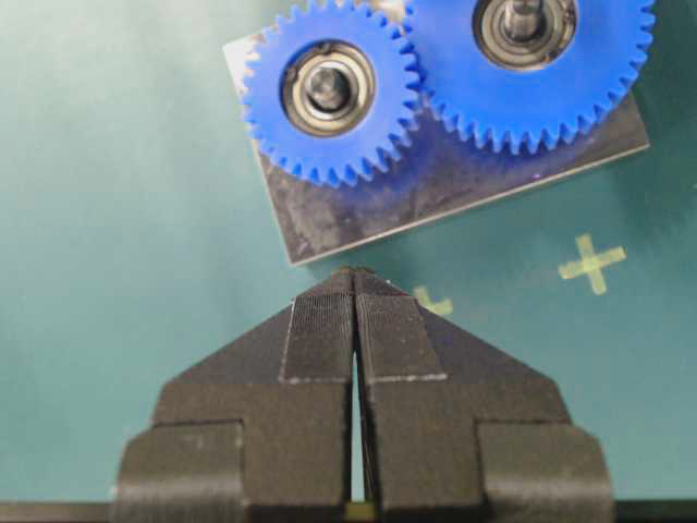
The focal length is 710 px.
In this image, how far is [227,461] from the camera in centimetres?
7.9

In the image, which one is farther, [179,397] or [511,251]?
[511,251]

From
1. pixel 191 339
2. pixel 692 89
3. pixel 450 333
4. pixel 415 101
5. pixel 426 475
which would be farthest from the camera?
pixel 191 339

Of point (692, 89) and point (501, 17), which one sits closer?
point (501, 17)

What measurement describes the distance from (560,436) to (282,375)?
36 millimetres

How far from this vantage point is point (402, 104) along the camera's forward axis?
23.1cm

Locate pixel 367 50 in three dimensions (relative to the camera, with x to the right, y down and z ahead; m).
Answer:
(0.008, -0.073, 0.233)

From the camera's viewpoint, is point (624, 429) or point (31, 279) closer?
point (624, 429)

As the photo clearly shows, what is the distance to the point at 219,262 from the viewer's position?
0.312 meters

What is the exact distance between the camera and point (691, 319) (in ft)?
0.910

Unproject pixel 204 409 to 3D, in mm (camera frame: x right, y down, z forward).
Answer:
(-17, 16, 84)

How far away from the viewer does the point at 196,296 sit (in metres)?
0.315

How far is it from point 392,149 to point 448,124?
25 mm

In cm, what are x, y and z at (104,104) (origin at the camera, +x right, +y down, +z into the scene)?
(-11.0, -7.7, 32.3)

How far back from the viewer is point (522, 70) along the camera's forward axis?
0.234 meters

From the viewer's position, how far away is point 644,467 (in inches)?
11.04

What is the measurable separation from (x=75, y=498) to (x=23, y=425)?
42mm

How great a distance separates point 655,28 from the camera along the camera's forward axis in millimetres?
278

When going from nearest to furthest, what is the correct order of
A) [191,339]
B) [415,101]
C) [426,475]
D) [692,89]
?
[426,475] → [415,101] → [692,89] → [191,339]

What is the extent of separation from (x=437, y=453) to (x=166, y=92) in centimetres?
27.3

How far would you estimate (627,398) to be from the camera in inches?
11.09

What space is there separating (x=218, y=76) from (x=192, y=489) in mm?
260

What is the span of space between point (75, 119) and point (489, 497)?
11.82 inches
